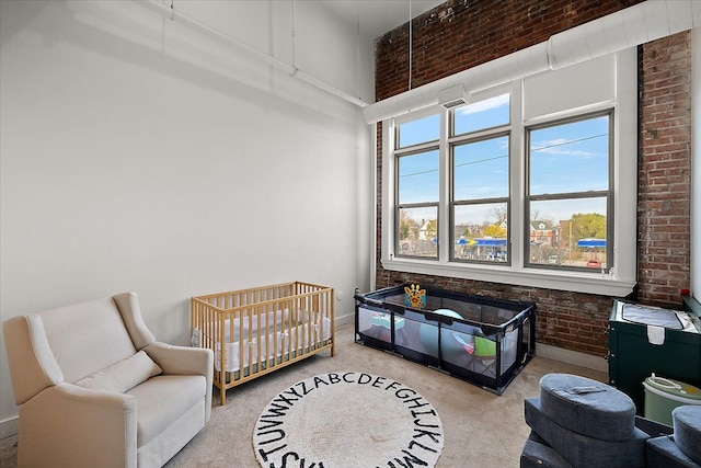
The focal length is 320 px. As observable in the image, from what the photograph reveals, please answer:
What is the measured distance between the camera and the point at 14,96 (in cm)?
223

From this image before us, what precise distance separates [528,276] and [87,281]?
422cm

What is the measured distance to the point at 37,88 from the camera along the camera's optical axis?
91.4 inches

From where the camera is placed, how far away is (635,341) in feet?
7.50

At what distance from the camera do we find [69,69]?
245 centimetres

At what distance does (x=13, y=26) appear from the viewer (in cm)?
223

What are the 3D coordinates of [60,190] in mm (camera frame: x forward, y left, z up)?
(2418, 2185, 331)

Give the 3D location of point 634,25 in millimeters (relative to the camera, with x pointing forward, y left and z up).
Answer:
(2352, -2085, 1527)

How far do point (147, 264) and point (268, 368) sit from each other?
144 cm

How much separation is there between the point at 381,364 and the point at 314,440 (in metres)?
1.33

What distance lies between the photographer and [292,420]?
2.38 metres

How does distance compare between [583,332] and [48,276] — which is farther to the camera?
[583,332]

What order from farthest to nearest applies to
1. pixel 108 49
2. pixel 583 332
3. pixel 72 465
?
pixel 583 332, pixel 108 49, pixel 72 465

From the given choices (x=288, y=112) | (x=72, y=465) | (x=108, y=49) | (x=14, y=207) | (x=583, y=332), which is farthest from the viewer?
(x=288, y=112)

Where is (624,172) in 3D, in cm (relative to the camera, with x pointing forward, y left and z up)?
(302, -258, 58)

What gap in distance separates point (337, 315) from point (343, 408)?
2.10 m

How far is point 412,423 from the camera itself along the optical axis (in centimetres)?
235

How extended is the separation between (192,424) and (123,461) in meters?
0.49

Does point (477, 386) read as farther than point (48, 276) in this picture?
Yes

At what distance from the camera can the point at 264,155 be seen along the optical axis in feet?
12.2

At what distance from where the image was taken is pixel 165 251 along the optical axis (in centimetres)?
297

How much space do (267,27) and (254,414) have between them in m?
3.97

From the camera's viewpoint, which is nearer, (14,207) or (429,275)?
(14,207)
